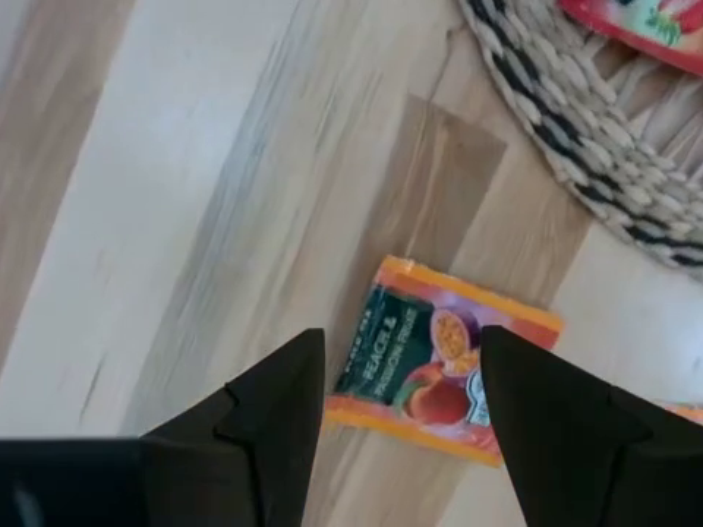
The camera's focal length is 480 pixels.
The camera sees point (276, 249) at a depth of 7 in.
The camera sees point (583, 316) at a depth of 7 in.
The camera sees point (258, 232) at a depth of 7 in.
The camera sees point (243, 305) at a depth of 7 in.
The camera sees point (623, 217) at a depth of 7 in.
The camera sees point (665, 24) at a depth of 6 in.
